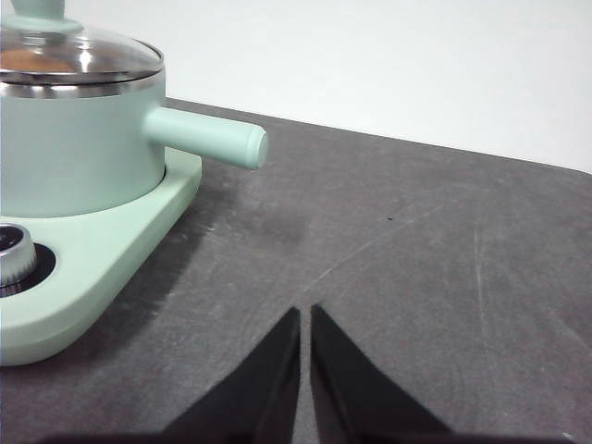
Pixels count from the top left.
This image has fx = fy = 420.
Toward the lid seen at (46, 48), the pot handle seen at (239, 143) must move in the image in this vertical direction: up.
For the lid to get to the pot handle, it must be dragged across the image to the right.
